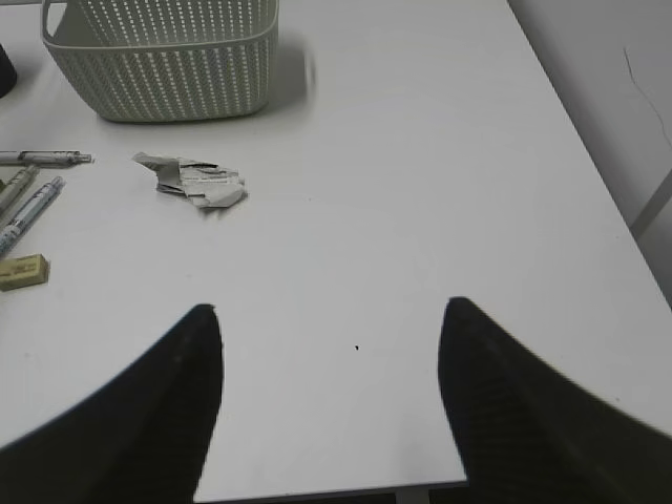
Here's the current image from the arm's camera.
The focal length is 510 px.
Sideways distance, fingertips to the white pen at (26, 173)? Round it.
left: 0.26 metres
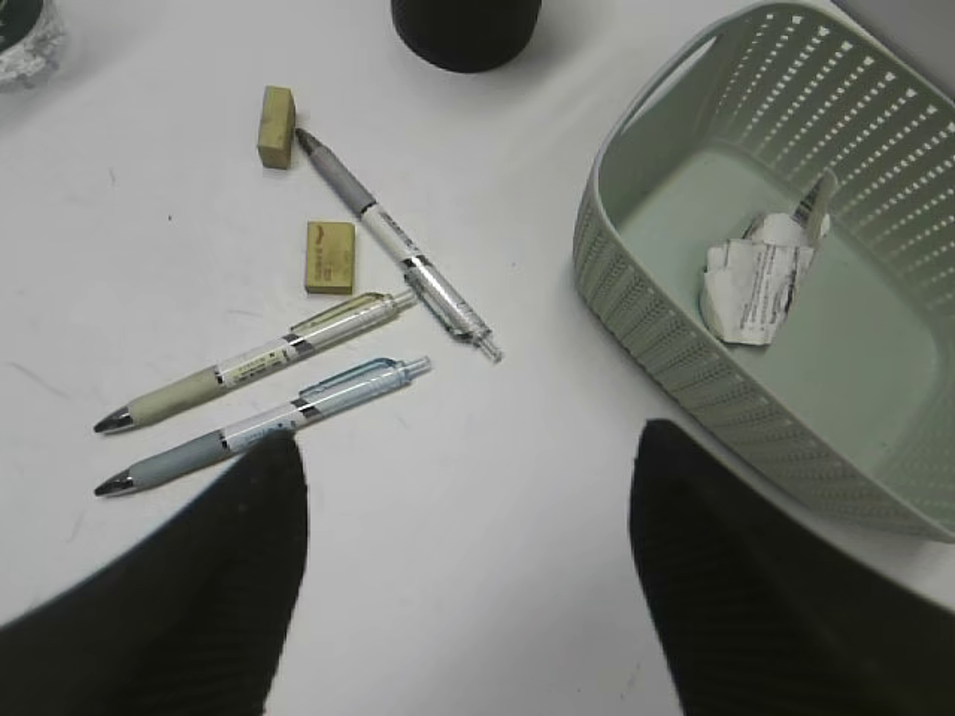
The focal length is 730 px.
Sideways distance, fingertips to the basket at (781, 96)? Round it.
right: 0.15 metres
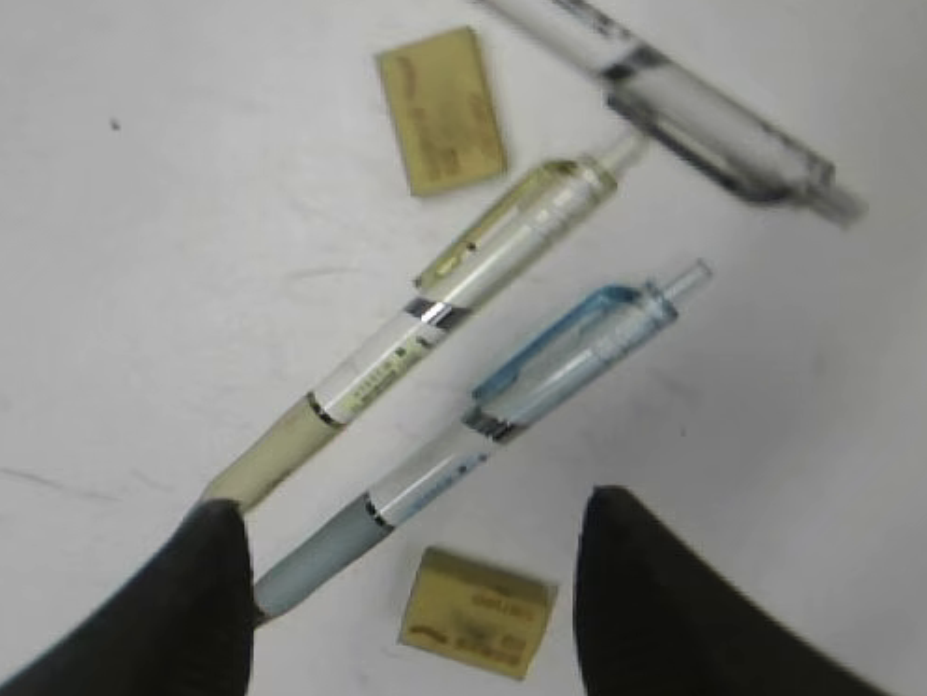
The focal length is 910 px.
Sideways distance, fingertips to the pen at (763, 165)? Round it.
right: 0.07 metres
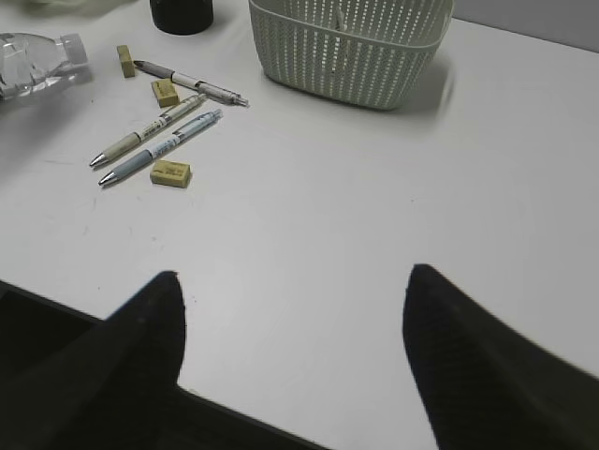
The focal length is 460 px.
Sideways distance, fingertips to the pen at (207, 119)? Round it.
left: 0.09 metres
